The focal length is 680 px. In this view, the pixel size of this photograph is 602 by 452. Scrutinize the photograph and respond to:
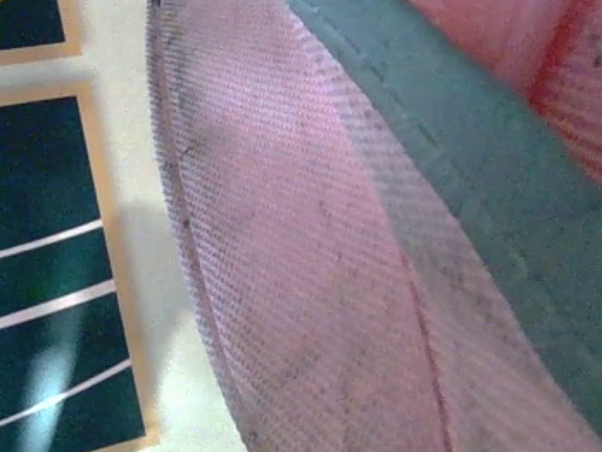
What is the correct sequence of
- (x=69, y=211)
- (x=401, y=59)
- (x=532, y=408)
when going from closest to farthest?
1. (x=532, y=408)
2. (x=401, y=59)
3. (x=69, y=211)

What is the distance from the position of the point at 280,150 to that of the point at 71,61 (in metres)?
0.51

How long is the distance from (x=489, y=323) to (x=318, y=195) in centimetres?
2.6

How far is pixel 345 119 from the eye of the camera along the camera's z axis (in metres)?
0.09

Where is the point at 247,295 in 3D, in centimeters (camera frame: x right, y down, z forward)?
(-0.6, 0.8, 8.1)

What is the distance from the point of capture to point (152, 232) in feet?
1.91

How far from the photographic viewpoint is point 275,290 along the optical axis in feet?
0.26

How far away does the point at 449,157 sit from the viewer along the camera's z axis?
78mm

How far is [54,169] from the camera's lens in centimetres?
54.9

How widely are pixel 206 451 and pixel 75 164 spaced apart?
11.31 inches

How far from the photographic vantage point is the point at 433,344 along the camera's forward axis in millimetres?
72

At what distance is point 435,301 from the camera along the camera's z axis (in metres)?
0.07

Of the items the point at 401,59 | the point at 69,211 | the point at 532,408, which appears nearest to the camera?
the point at 532,408

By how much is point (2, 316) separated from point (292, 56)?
20.63 inches

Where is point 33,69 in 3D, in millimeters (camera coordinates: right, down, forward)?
(-214, -125, 535)

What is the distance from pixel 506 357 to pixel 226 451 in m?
0.60

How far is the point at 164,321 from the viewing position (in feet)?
1.95

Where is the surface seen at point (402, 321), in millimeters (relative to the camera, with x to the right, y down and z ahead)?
(11, 10, 74)

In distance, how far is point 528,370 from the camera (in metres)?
0.07

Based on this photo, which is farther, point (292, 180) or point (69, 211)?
point (69, 211)

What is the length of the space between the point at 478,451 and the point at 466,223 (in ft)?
0.08

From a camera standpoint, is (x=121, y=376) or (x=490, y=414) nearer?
(x=490, y=414)

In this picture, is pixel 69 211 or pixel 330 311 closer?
pixel 330 311
